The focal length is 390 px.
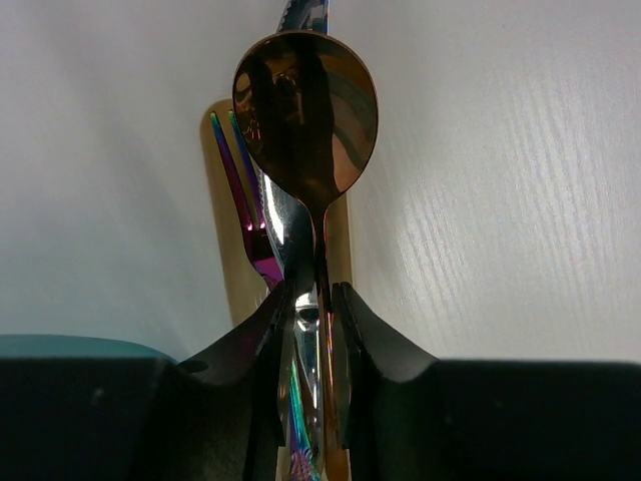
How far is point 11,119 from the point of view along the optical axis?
156 mm

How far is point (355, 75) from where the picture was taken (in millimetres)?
98

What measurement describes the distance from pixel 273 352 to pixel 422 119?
0.098 metres

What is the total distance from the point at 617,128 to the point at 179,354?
7.89 inches

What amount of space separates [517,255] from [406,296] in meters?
0.046

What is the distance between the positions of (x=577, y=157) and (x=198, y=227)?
14.6 centimetres

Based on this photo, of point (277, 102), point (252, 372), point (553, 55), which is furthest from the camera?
point (553, 55)

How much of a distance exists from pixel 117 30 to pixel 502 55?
0.442 feet

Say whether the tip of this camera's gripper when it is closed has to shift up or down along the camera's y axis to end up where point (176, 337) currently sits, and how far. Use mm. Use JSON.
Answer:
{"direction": "down", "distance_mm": 26}

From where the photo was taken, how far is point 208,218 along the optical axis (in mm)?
161

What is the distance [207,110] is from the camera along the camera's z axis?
14.6cm

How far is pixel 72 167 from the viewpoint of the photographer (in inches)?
6.31

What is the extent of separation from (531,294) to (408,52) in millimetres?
105

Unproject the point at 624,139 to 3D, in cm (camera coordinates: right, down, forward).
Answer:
(10.5, -3.6, 13.4)

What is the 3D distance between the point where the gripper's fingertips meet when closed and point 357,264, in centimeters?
2.3

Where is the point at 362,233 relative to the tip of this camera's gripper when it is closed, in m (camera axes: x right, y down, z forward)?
(0.019, -0.022, 0.007)

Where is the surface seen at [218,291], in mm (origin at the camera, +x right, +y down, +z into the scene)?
(-45, 21, 173)

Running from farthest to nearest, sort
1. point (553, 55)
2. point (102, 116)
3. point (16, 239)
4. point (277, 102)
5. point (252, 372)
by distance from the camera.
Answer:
point (16, 239) → point (102, 116) → point (553, 55) → point (277, 102) → point (252, 372)

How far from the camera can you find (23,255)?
6.99 inches

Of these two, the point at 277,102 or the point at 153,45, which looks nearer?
the point at 277,102

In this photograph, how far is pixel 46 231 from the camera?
17.2 cm

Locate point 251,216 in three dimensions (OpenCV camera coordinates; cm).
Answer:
(-2.5, -0.9, 14.4)

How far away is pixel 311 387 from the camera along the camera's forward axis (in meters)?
0.149

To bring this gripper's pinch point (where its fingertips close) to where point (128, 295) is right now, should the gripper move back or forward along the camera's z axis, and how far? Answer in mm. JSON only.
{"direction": "forward", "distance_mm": 30}

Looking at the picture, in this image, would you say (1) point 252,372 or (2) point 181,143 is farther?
(2) point 181,143

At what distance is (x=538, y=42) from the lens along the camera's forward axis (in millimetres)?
127
